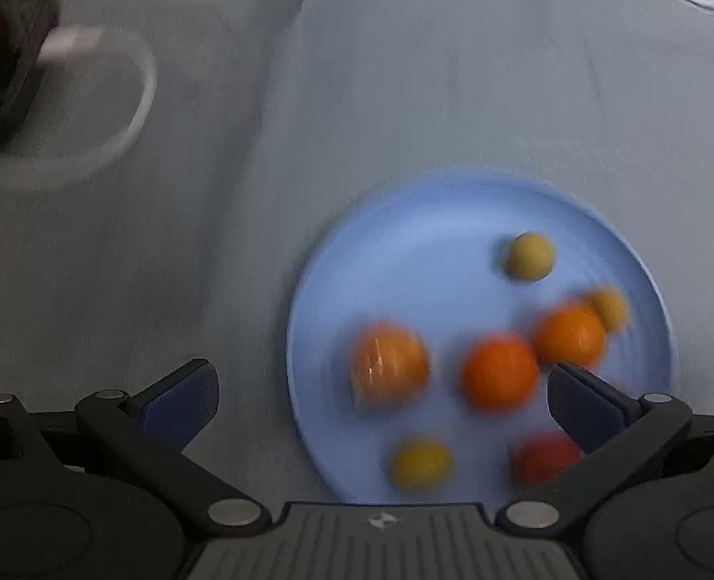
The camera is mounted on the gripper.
Q1. Estimate the camera's range to the blue plate at (402, 237).
A1. The range from the camera to the blue plate at (402, 237) is 26.7 centimetres.

Q2. Please report the distance between the lens and the spot at pixel (481, 441).
A2. In camera coordinates, the spot at pixel (481, 441) has a depth of 23.3 centimetres.

